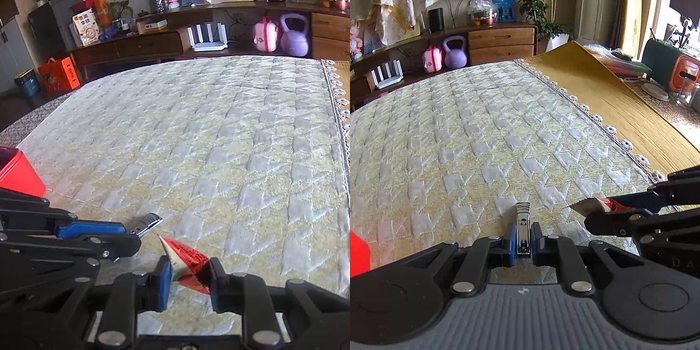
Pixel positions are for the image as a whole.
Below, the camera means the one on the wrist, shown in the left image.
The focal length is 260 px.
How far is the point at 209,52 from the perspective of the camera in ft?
5.31

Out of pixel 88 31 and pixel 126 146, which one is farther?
pixel 88 31

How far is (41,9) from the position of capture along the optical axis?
1.86 metres

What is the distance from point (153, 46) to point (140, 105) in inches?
60.83

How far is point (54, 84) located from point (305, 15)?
2206 mm

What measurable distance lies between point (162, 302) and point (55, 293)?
0.138ft

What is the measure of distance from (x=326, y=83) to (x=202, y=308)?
0.38m

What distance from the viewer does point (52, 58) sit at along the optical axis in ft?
6.97

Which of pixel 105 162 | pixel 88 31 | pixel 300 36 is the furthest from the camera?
pixel 88 31

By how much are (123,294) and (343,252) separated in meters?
0.16

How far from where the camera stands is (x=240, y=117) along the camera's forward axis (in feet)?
1.03

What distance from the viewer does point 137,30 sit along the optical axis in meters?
1.73

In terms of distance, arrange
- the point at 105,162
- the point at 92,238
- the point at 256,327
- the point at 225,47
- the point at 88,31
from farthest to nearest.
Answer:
the point at 88,31 > the point at 225,47 > the point at 105,162 > the point at 92,238 > the point at 256,327

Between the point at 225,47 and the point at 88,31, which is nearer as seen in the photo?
the point at 225,47

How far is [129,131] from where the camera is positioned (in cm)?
34.6

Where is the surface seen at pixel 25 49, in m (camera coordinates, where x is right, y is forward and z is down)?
(-1.667, 2.348, -1.434)

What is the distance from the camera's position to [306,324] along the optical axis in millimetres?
57

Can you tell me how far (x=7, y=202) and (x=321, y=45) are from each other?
1.55m

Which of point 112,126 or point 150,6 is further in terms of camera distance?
point 150,6

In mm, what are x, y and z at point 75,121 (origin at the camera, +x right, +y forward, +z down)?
(-172, 426, -95)

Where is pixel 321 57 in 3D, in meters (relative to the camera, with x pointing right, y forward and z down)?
(0.799, 1.198, -0.684)

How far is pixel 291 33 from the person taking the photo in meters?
1.23

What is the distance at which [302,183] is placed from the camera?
0.21 metres
